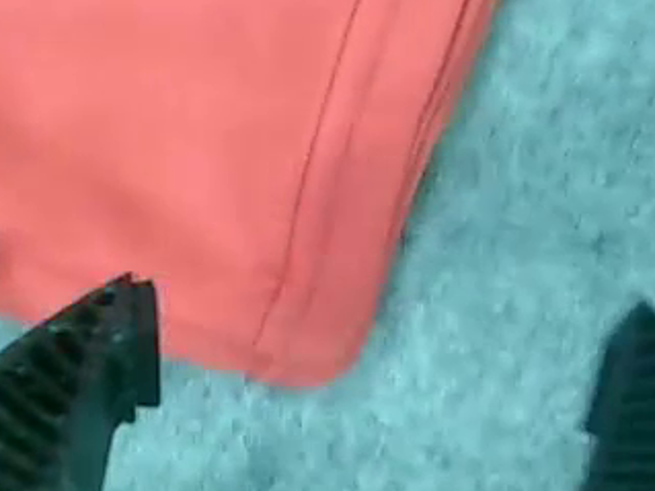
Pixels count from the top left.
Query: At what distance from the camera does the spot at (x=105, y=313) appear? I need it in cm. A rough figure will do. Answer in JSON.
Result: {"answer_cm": 12}
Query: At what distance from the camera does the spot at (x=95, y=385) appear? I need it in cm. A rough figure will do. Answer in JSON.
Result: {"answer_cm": 11}
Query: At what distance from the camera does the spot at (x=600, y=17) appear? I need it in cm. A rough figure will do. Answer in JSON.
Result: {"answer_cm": 19}
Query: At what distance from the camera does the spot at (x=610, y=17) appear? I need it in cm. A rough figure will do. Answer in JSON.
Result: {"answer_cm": 19}
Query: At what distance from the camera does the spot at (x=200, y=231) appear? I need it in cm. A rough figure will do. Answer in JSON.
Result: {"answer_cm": 18}
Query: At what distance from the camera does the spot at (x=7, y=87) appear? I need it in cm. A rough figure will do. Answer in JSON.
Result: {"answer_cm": 18}
